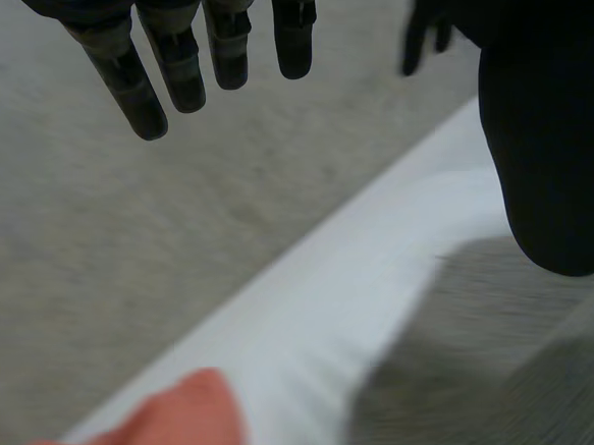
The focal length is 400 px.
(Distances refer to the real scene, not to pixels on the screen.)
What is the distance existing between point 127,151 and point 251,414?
0.47m

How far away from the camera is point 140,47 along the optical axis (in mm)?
648

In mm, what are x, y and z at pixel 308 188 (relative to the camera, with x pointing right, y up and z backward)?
(22, 64, -761)

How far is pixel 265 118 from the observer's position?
28.68 inches

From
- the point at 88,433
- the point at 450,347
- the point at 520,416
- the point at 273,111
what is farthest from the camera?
the point at 273,111

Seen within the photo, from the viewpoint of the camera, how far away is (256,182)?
2.374 feet

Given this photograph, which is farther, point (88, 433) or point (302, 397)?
point (88, 433)

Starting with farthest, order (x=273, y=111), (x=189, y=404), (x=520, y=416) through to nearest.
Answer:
(x=273, y=111)
(x=189, y=404)
(x=520, y=416)

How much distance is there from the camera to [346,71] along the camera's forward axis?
2.592ft

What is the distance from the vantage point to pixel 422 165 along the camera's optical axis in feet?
2.27

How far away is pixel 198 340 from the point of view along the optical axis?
24.52 inches

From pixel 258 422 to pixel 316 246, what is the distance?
353 mm

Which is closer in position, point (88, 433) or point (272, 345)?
point (272, 345)

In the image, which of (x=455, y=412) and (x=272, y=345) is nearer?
(x=455, y=412)

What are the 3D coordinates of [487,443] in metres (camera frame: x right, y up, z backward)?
(0.103, -0.120, -0.213)

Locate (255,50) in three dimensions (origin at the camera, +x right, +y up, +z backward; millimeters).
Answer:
(-75, 310, -720)

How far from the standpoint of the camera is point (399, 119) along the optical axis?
32.96 inches

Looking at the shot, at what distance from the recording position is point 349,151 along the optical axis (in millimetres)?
793

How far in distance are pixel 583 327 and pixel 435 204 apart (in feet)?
0.94

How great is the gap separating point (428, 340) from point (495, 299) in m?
0.06

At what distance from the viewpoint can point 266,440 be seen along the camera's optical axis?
0.31m

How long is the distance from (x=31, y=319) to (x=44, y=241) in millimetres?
116

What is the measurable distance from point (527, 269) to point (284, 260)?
0.45m
